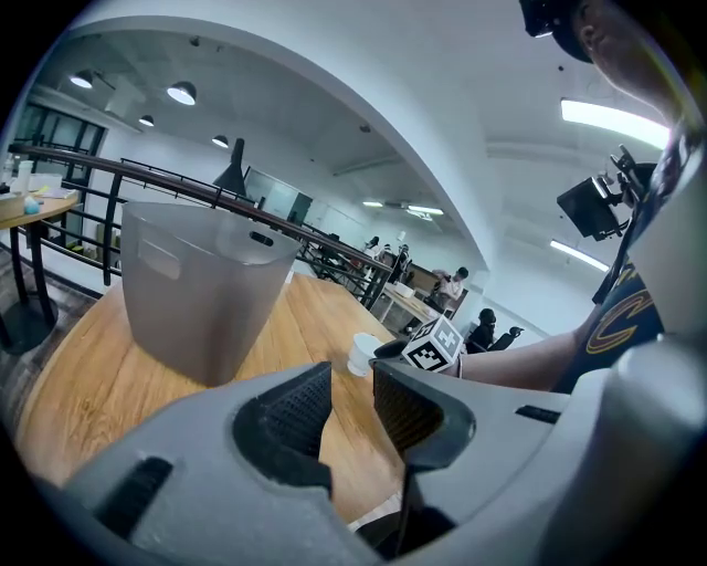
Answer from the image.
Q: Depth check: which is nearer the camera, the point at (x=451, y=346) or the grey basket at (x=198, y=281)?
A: The grey basket at (x=198, y=281) is closer to the camera.
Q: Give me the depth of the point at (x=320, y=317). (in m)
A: Depth: 0.612 m.
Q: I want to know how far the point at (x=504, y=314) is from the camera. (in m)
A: Maybe 3.144 m.
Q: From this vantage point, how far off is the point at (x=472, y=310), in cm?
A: Maybe 376.6 cm.
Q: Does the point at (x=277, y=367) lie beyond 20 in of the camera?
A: No.
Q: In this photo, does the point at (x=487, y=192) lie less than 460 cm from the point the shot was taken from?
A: Yes.
